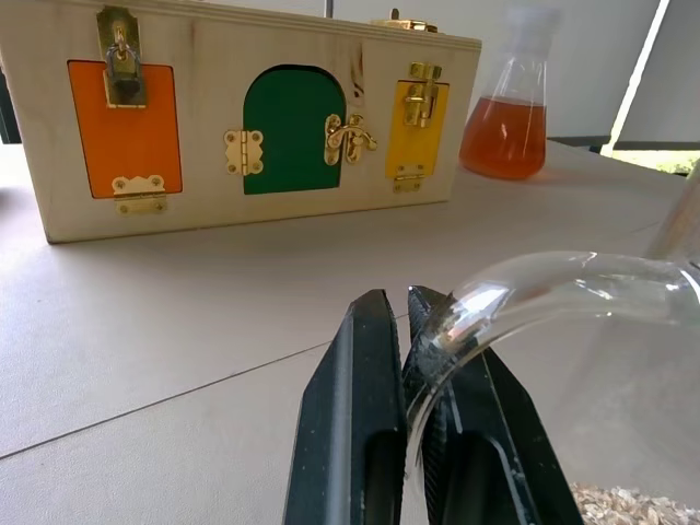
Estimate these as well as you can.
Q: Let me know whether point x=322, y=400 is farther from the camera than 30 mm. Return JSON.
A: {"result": true}
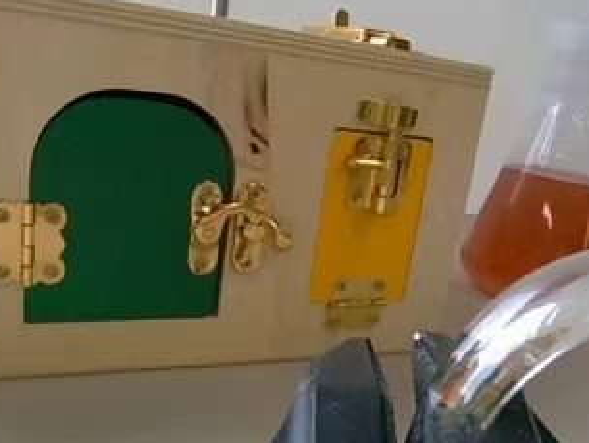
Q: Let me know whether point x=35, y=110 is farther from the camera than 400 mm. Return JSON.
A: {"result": false}
